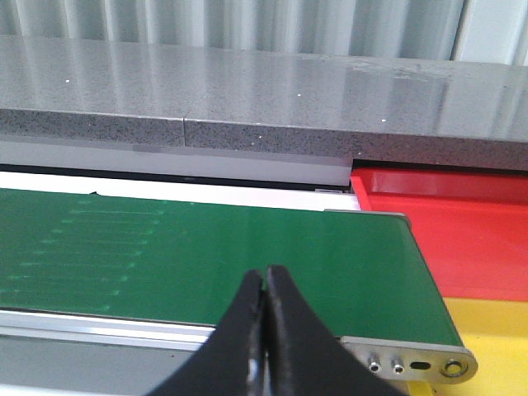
**Give the horizontal offset in the image from the fingertips to the yellow tray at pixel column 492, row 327. Don't use digits.**
Right eighteen centimetres

**tcp to the yellow tray along the approach axis, how far
Don't use digits.**
Eighteen centimetres

**Wrist camera view: which way, up or down, to aim the gripper at the yellow tray?**
Down

